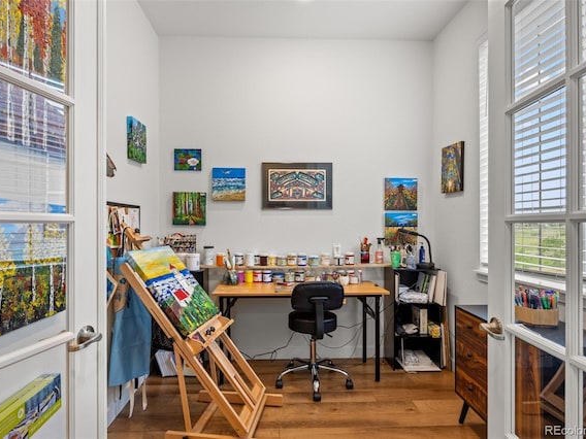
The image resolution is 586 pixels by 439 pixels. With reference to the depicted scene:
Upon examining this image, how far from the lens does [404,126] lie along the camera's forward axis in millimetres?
3431

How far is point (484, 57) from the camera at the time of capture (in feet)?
8.94

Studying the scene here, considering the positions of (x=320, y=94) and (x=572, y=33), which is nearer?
(x=572, y=33)

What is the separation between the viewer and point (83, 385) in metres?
1.03

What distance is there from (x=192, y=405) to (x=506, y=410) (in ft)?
6.87

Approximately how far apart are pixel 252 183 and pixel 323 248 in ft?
3.18

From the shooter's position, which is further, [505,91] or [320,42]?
[320,42]

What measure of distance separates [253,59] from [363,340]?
298 centimetres

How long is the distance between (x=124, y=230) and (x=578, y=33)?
247 centimetres

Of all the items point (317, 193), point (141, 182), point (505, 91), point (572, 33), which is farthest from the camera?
point (317, 193)

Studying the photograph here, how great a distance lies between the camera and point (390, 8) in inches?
115

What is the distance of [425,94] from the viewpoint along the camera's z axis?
3.45 meters

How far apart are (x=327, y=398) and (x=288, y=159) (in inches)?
84.7

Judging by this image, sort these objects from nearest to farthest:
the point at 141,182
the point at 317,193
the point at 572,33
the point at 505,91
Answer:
1. the point at 572,33
2. the point at 505,91
3. the point at 141,182
4. the point at 317,193

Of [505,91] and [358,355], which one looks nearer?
[505,91]

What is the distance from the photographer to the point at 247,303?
331 cm

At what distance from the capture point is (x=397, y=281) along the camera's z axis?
3078mm

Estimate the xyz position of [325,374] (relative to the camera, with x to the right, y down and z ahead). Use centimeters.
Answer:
(29, 138, 298)

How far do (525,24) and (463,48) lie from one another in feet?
7.33

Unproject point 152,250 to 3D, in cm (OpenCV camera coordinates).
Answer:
(-94, 21, 218)

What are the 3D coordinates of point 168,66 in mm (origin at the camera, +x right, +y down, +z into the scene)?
(-1236, -1520, 3259)

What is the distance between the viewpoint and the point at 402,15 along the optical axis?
3.02 meters

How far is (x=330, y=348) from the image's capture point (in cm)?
335
